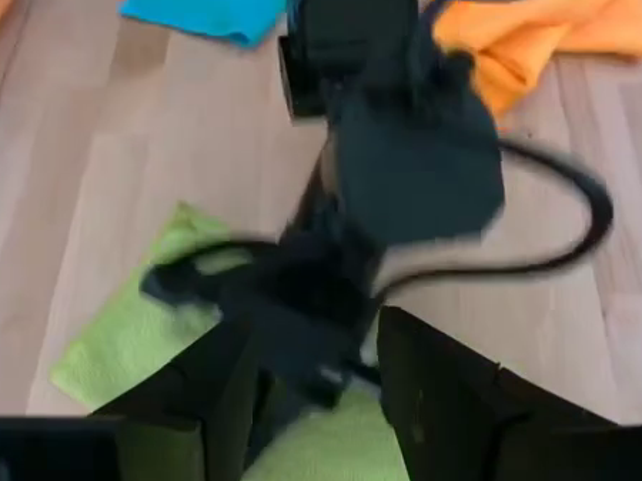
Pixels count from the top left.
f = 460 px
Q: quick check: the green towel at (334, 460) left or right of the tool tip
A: Right
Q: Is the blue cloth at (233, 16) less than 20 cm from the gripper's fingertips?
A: Nope
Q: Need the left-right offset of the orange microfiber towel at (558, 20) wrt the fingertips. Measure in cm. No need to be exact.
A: Right by 21 cm
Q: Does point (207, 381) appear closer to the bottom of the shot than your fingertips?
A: Yep
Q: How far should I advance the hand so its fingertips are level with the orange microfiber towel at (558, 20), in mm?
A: 305 mm
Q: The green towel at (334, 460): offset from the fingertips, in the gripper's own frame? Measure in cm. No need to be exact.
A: Right by 2 cm / down by 16 cm / forward by 12 cm
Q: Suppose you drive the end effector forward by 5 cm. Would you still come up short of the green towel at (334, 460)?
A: Yep
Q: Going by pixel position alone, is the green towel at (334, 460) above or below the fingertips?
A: Below
